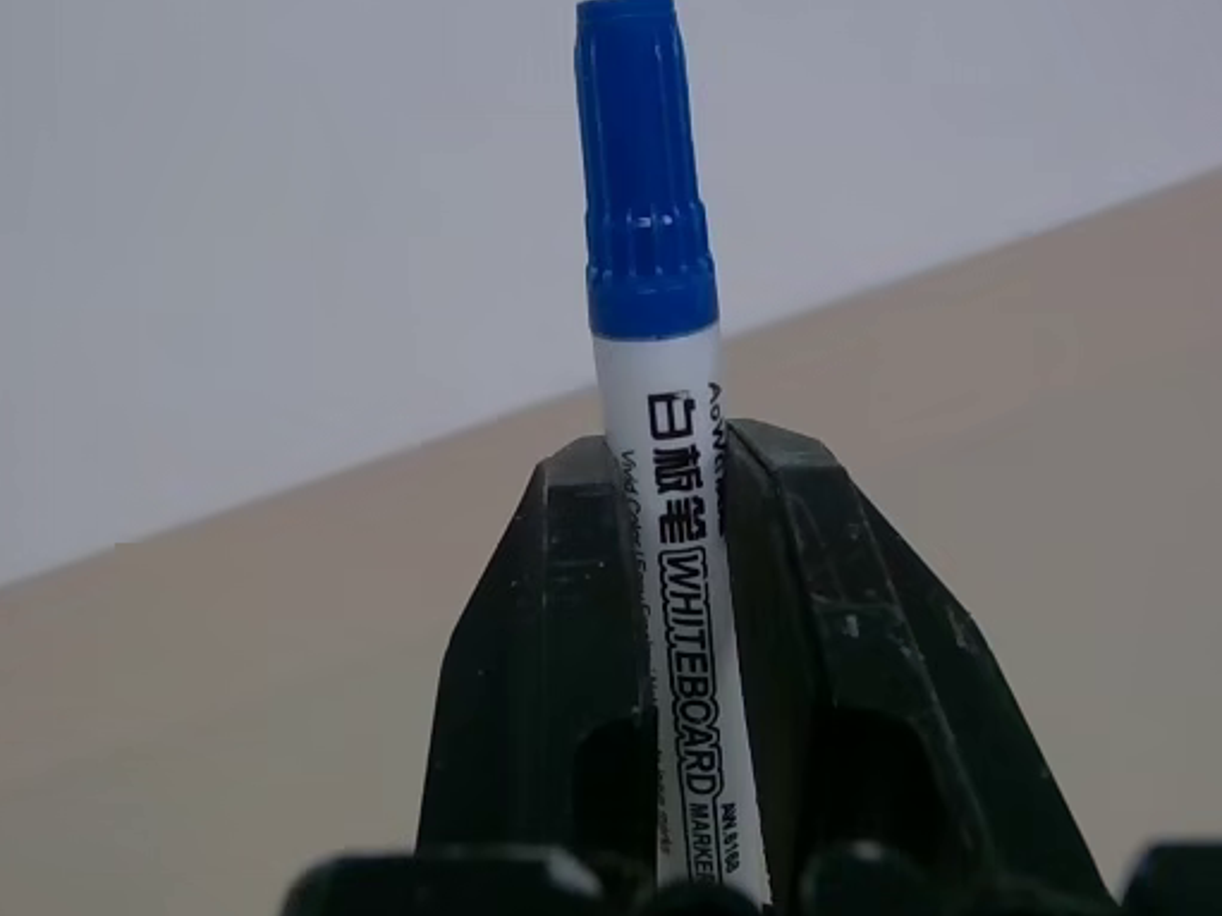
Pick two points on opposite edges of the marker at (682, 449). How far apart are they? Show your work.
Actual size ≈ 1.1 cm
Edges: (613, 456), (725, 446)
Size in the image = √((725 − 613)² + (456 − 446)²) = 112 px
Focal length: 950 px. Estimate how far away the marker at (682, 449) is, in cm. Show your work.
Distance = focal length × actual size / size in the image = 950 × 1.1 / 112 = 9.3 cm
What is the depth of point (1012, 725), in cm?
6.2
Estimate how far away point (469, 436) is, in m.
0.601
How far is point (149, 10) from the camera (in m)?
0.474
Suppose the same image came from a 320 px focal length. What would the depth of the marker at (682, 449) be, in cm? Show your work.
Distance = focal length × actual size / size in the image = 320 × 1.1 / 112 = 3.1 cm
